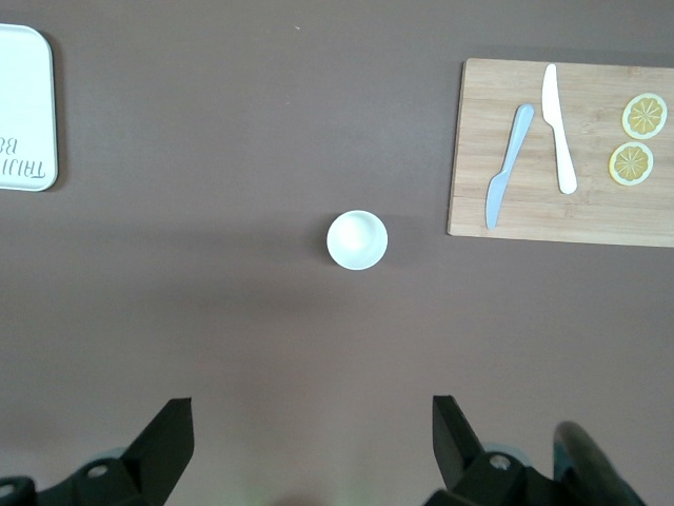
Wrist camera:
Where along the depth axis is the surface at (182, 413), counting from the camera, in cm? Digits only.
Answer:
13.9
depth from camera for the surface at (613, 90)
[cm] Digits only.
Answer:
54.1
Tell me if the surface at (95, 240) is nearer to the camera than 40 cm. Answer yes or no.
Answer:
No.
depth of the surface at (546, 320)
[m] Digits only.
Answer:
0.609
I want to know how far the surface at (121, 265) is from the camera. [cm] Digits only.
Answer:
61.1
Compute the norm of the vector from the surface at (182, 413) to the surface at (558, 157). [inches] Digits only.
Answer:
22.8
